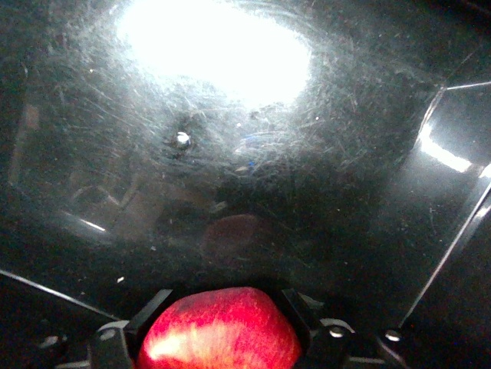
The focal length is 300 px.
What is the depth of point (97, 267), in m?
0.16
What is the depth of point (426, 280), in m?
0.16
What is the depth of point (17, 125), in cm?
14.9
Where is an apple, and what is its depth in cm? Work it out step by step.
Location: (229, 328)
Edge pixels: (150, 328), (291, 328)
Apparent span = 291 - 150 = 141 px
True span ≈ 5.6 cm
Depth = focal length × true span / apparent span = 300 × 5.6 / 141 = 11.9 cm
